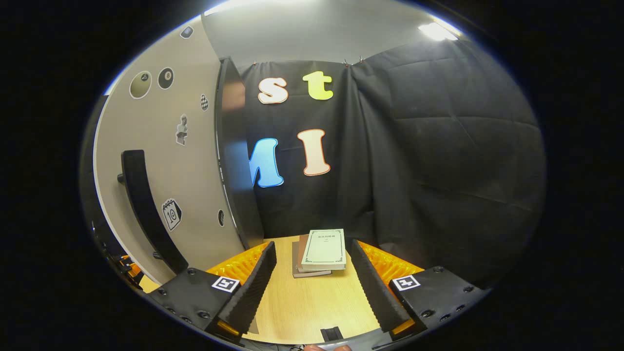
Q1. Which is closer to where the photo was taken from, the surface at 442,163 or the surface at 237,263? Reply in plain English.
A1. The closer one is the surface at 237,263.

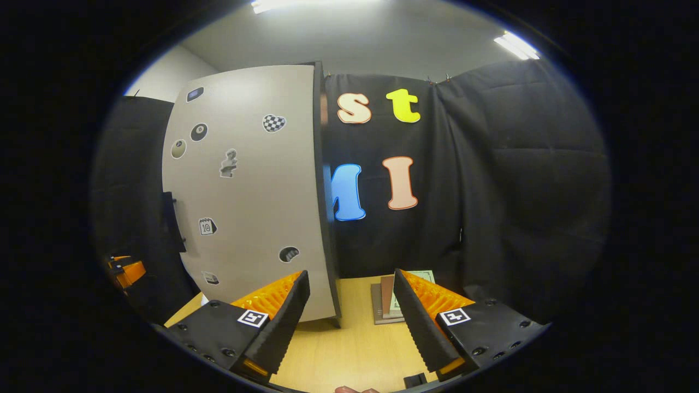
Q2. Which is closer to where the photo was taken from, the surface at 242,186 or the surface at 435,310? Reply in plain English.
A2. The closer one is the surface at 435,310.

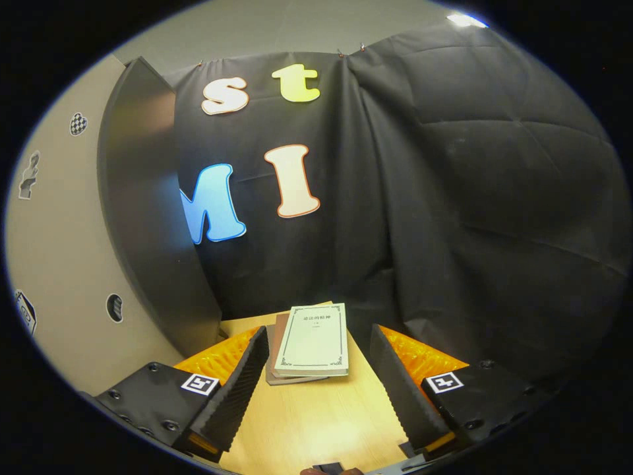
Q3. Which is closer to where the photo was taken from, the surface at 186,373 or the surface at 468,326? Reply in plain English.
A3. The closer one is the surface at 186,373.

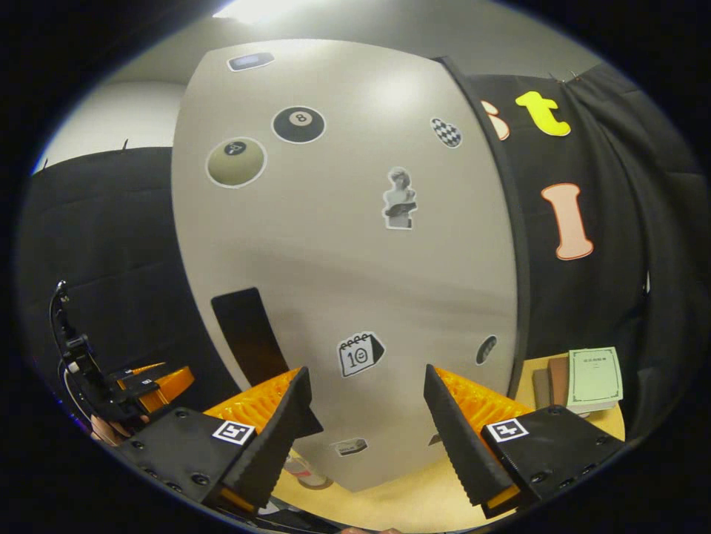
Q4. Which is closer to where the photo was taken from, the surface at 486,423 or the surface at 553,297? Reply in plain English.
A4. The closer one is the surface at 486,423.

